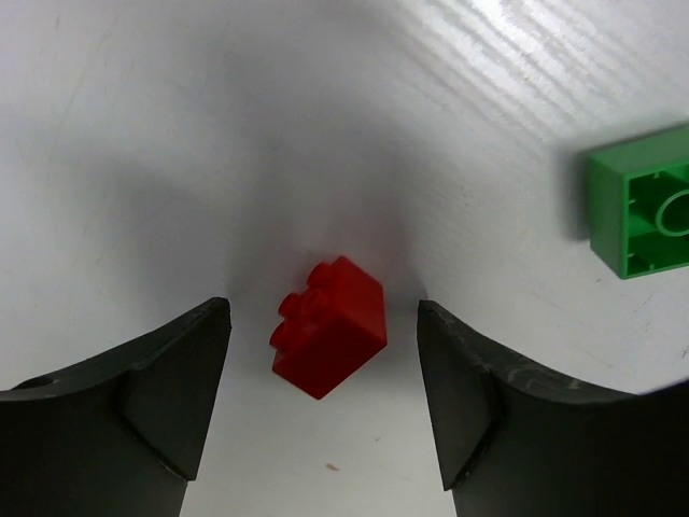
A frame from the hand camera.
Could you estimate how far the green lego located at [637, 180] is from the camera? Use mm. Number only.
111

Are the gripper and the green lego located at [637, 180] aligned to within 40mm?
No.

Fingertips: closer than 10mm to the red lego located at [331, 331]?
No.

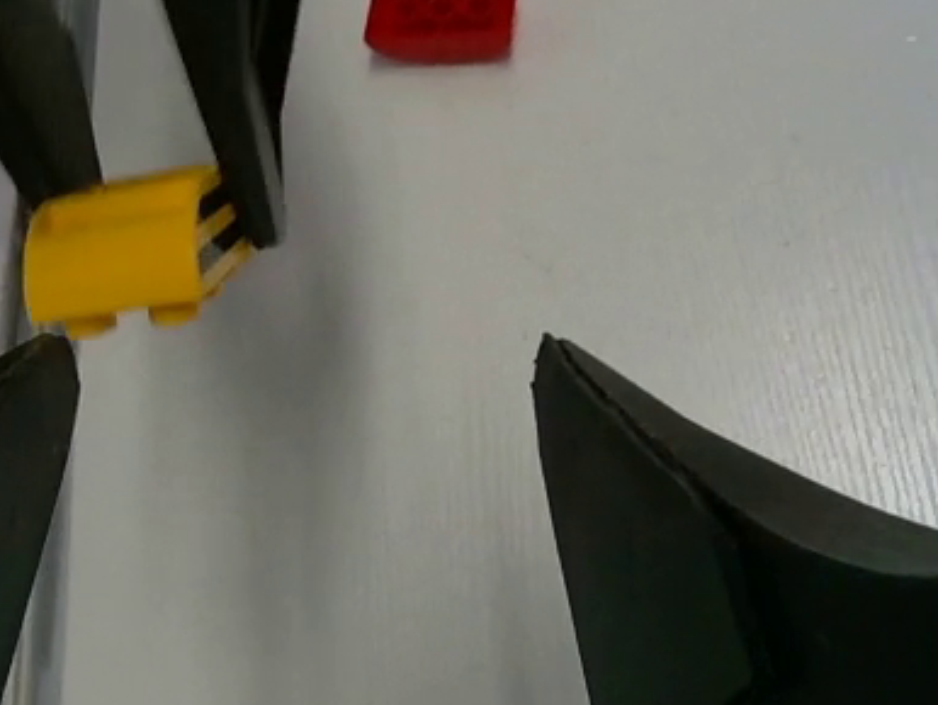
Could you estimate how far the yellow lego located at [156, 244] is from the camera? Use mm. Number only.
165

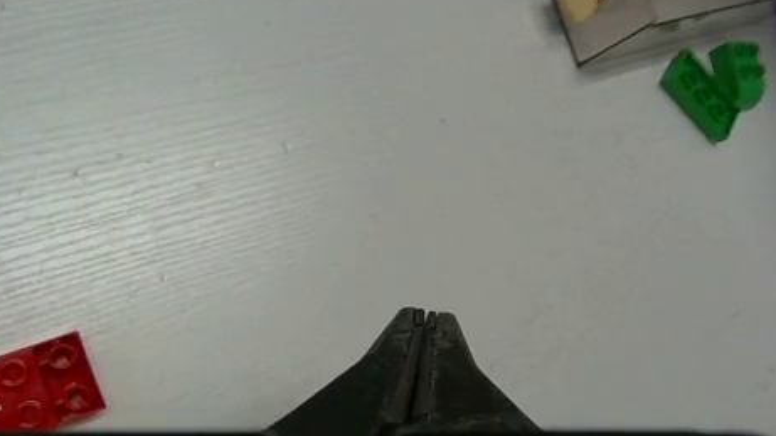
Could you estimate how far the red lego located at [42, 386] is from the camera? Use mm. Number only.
238

